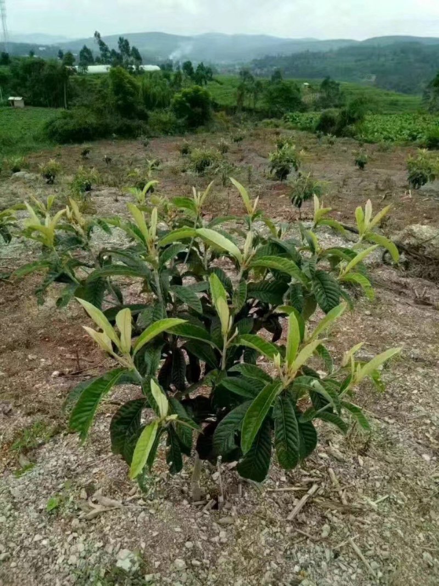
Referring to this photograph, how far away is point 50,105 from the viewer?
2938cm

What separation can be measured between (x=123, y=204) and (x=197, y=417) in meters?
7.18

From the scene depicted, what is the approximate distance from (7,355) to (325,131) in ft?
66.1

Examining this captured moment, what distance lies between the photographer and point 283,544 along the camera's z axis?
6.02ft

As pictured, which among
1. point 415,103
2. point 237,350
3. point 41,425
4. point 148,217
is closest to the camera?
point 237,350

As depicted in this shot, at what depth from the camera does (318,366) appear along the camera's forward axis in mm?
3072

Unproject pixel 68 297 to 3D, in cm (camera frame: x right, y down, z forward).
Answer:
(-50, 2, 147)

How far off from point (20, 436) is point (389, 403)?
2.17 metres

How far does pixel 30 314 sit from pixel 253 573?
2846mm

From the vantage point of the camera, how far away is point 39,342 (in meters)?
3.36

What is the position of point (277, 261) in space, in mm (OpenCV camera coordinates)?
(165, -88, 1238)

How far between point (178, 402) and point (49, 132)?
1905cm

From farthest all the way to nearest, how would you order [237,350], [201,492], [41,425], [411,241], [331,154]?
[331,154]
[411,241]
[41,425]
[201,492]
[237,350]

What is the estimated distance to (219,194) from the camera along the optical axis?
349 inches

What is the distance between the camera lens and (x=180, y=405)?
1.31 metres

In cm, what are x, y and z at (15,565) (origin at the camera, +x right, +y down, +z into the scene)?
(-82, 109, 176)

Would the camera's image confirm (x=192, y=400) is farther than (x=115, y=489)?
No

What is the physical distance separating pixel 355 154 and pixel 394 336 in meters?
10.7

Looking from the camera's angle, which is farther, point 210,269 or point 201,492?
point 201,492

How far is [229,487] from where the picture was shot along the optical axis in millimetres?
2072

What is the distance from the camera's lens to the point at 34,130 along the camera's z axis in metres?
20.0

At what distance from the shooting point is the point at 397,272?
4.95 meters

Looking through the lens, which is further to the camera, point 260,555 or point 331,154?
point 331,154
